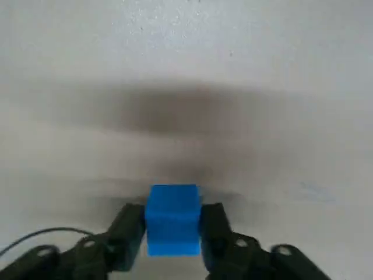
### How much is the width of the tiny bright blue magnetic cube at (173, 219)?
1.2 inches

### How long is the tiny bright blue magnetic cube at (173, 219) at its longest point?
1.8 inches

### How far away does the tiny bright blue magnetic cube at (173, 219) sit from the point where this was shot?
5.1 inches

